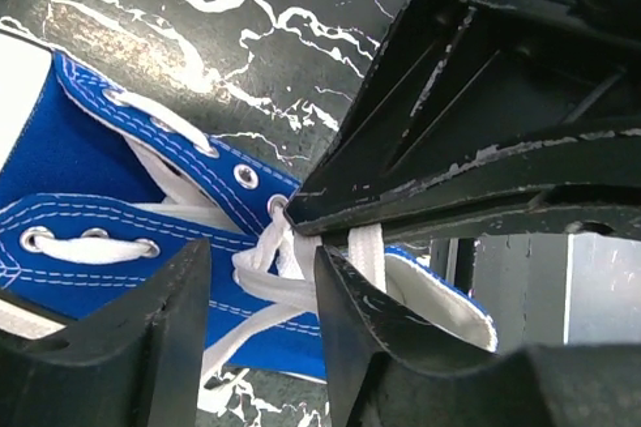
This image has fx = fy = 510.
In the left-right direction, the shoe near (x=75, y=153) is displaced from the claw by 6.0 cm to the left.
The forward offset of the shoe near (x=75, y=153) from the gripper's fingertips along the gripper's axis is 2.9 cm.
